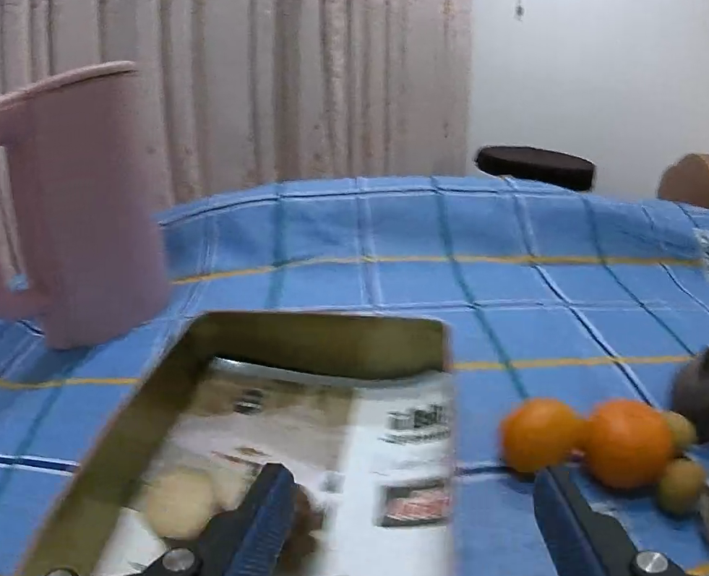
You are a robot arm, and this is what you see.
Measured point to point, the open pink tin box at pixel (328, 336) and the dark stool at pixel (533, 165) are 198.1 cm apart.
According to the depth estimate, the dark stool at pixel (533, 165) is 192.9 cm from the camera.
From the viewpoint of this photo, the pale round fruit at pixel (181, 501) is 14.7 cm away.
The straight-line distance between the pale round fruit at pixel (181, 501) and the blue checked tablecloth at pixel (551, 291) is 32.0 cm.
